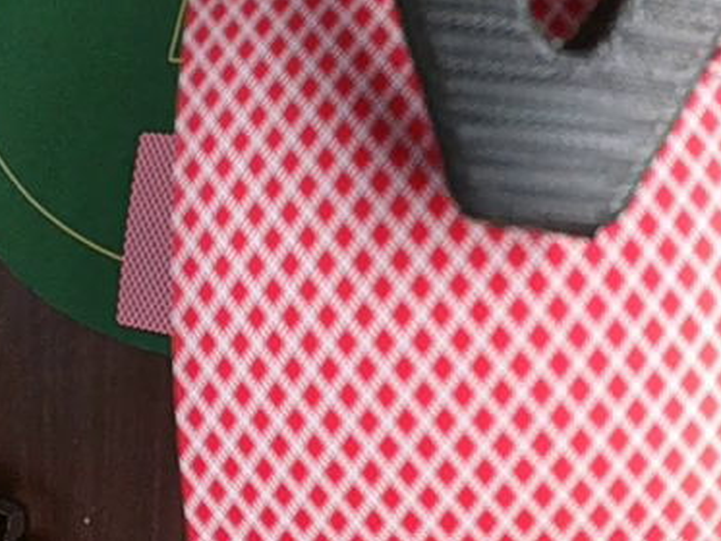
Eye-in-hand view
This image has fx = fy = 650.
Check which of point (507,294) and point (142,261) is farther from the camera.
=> point (142,261)
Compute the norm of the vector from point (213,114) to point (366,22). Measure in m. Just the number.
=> 0.019
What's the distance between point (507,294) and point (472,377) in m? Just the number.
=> 0.009
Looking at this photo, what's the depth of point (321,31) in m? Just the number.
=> 0.066
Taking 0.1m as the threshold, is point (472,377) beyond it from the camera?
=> no
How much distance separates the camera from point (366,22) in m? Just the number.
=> 0.065
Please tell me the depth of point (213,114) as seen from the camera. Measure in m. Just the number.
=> 0.068
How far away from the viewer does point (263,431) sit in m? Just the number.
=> 0.067
